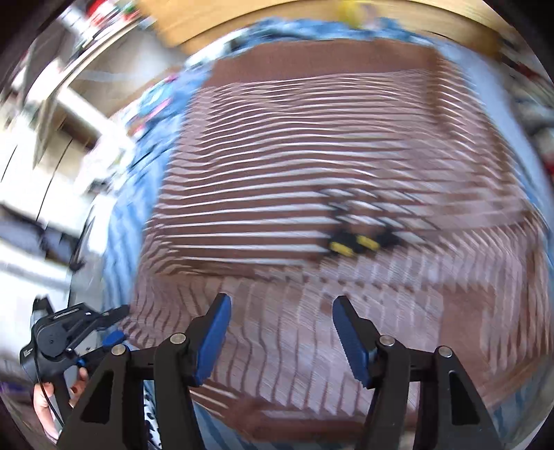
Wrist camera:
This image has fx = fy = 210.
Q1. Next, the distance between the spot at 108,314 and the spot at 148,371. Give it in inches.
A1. 8.8 inches

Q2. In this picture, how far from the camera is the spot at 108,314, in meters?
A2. 0.197 meters

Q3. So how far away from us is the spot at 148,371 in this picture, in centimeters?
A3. 5.6 centimeters

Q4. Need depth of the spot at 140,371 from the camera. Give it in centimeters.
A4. 5.5 centimeters

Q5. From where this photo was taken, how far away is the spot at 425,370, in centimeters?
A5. 5.3 centimeters

